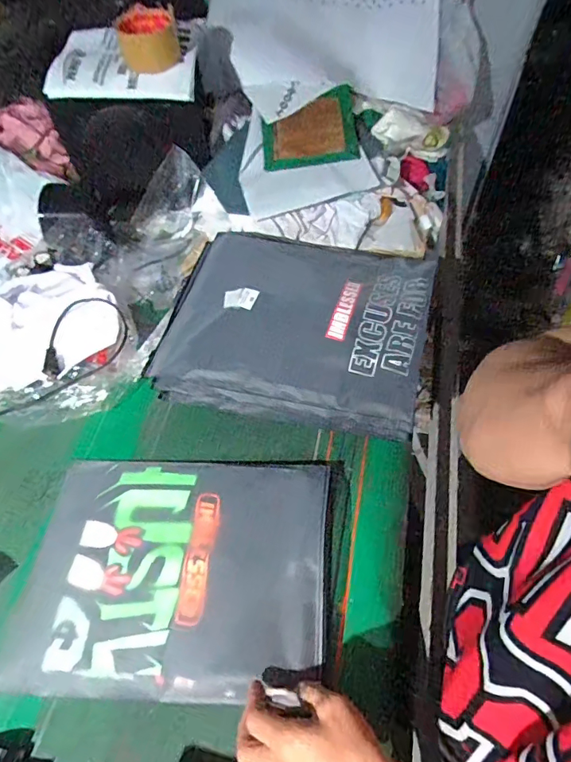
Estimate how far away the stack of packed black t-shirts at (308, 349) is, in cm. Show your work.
Endpoints: (169, 317), (422, 355)
Actual size: about 34.9 cm
Size in the image = sqrt((422 - 169)^2 + (355 - 317)^2) = 256 px
Focal length: about 460 px
Depth = focal length * actual size / size in the image = 460 * 34.9 / 256 = 62.7 cm
